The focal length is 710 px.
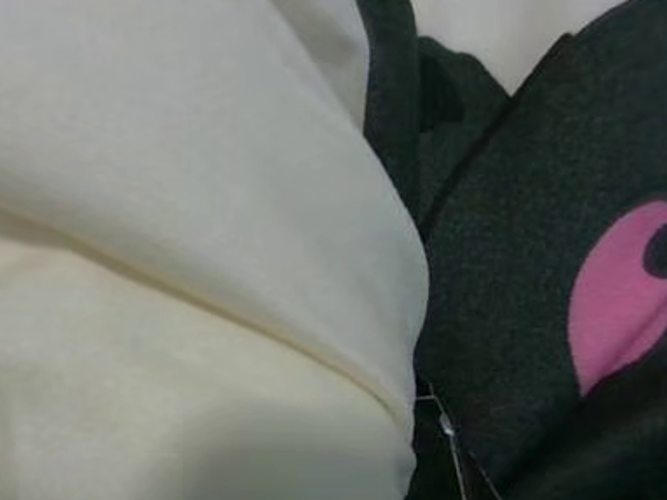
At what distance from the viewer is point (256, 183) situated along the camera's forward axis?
67 mm

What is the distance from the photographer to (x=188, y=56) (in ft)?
0.221

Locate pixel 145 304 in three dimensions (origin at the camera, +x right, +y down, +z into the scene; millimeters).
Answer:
(-17, 5, 63)

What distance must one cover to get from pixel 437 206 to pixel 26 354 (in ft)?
0.193

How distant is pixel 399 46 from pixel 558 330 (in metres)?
0.042

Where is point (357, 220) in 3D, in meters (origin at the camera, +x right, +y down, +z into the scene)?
(0.002, -0.003, 0.075)

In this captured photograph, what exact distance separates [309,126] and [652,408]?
2.29 inches

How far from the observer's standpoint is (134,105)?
6.3cm

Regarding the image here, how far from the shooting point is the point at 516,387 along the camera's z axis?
91mm

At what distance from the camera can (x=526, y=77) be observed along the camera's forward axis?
0.108 meters

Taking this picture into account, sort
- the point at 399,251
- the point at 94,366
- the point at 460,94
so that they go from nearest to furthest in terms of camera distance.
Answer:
the point at 94,366, the point at 399,251, the point at 460,94

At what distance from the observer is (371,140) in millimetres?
91

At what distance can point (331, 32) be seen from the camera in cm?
9.4

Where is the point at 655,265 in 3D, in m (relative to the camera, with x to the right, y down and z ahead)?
(0.042, 0.002, 0.097)

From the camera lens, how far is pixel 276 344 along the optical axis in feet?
0.212

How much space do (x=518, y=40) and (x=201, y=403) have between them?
3.02 inches

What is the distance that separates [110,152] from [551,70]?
69 millimetres

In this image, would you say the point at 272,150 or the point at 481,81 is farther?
the point at 481,81

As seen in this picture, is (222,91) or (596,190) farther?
(596,190)

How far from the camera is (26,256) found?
0.063 m

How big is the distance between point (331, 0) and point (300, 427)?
2.27 inches

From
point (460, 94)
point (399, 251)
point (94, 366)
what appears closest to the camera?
point (94, 366)

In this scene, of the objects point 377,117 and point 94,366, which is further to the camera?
point 377,117
